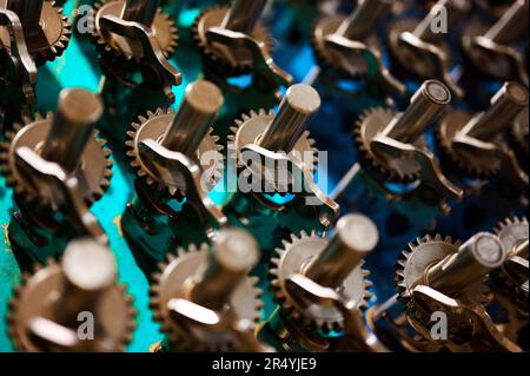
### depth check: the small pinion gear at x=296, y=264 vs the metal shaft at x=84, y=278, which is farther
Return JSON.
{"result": "small pinion gear"}

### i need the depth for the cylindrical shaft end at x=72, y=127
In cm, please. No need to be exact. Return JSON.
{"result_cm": 31}

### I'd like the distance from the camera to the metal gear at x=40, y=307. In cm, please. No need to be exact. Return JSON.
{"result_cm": 30}

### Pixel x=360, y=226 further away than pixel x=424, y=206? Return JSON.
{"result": false}

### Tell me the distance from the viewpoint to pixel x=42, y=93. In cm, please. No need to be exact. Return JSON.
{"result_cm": 37}

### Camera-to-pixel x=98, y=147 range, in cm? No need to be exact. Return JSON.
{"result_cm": 33}

